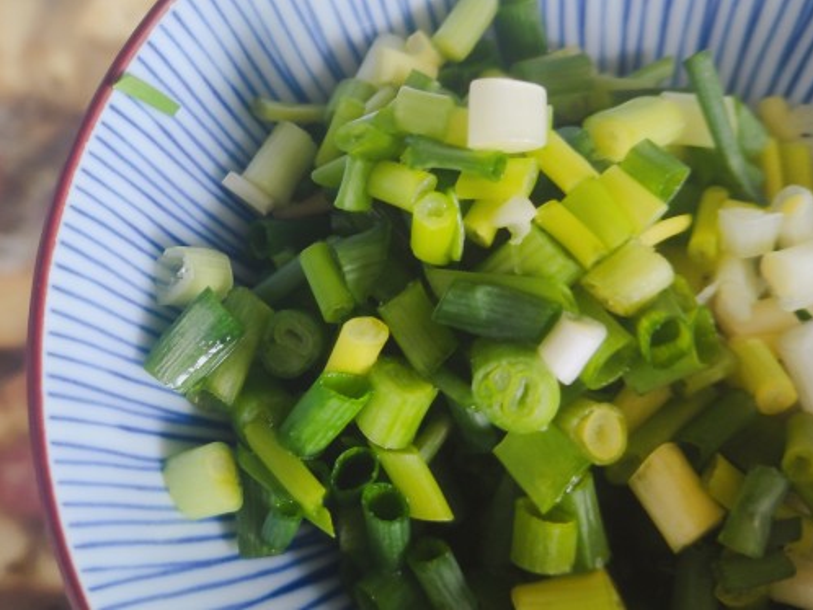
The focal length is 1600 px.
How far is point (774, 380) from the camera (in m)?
0.202
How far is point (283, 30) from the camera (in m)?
0.217
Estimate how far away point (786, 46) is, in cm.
23.0
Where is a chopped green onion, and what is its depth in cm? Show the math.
Location: (720, 123)
Edges: (694, 54), (753, 201)
Size in pixels = √((753 - 694)² + (201 - 54)²) = 158 px
True size ≈ 2.1 cm
Depth = focal length · true size / size in pixels = 1600 · 2.1 / 158 = 21.3 cm
